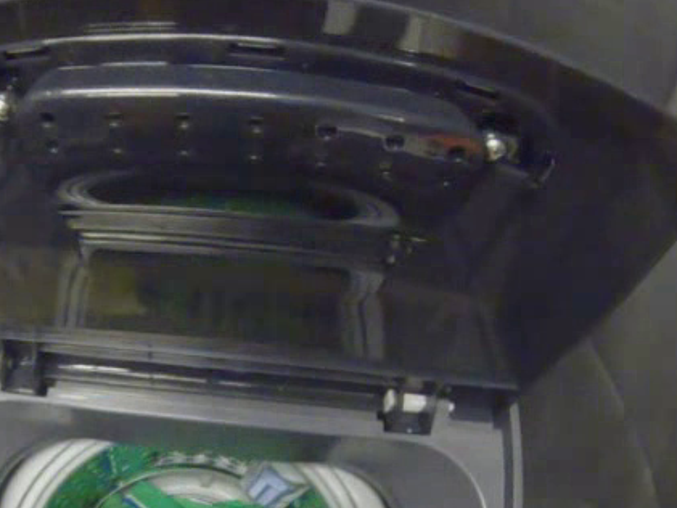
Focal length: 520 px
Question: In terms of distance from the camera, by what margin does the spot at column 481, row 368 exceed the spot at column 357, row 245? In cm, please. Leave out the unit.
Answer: 6.4

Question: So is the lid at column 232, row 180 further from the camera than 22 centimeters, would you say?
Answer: Nope.

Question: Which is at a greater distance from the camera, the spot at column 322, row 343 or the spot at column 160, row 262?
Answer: spot at column 322, row 343

